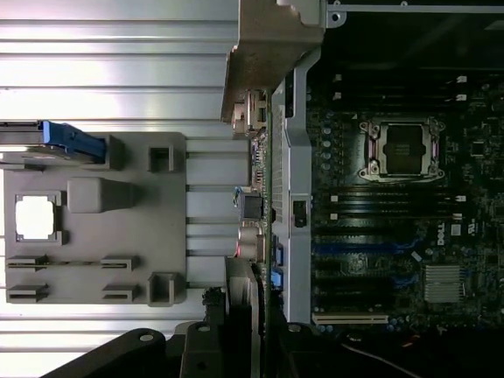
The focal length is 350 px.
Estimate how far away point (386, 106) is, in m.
0.40
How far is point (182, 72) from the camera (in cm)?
41.2
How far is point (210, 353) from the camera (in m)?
0.09
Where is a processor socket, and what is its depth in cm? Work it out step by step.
Position in the image: (403, 144)
Edges: (367, 150), (439, 150)
Size in the image = 439 - 367 = 72 px
Physical size: about 8.6 cm
Distance from the camera = focal length * physical size / size in the image = 350 * 8.6 / 72 = 41.8 cm
